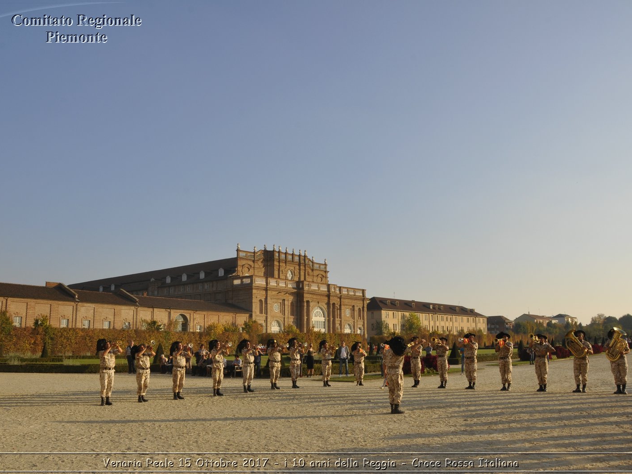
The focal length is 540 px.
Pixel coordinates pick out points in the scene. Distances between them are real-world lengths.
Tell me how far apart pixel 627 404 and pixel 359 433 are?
7.92 m

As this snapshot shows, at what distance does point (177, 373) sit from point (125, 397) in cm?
189

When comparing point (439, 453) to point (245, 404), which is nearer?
point (439, 453)

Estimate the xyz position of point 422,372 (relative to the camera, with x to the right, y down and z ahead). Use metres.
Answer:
(5.14, 6.54, 26.01)

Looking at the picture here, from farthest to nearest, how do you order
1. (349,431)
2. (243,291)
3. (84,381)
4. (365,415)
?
1. (243,291)
2. (84,381)
3. (365,415)
4. (349,431)

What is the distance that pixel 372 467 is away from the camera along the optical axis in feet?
24.7

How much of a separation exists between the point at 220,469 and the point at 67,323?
53011 mm

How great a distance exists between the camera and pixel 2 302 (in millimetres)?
50178

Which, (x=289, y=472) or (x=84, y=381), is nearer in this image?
(x=289, y=472)

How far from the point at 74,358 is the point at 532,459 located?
38.6 meters

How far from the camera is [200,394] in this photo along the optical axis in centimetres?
1703

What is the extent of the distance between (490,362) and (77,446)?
35.8 metres

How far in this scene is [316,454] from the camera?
817 cm

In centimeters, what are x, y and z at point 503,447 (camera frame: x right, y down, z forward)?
(304, 342, 874)

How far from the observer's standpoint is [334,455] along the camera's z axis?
818cm

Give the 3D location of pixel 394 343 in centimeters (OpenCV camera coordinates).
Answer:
(181, 246, 1237)

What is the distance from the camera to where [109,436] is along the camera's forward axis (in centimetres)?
963

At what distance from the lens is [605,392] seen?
16.5 meters

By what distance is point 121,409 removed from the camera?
13362 millimetres

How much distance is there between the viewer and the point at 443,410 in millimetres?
12798

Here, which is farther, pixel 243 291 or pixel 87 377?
pixel 243 291

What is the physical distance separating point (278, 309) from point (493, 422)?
64419mm

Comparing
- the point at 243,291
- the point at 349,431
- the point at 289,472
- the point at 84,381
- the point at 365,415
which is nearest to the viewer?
the point at 289,472
